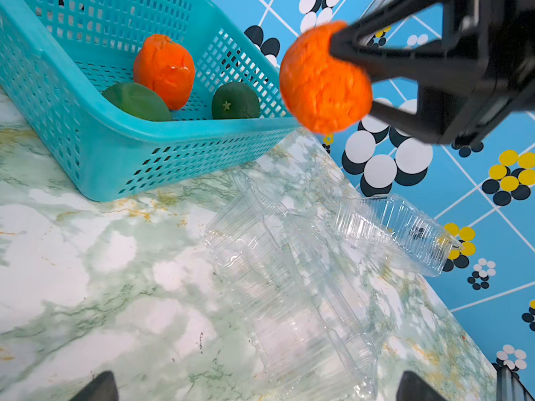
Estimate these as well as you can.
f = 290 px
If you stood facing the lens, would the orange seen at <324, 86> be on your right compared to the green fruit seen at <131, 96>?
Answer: no
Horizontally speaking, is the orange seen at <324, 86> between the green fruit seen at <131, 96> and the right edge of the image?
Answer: yes
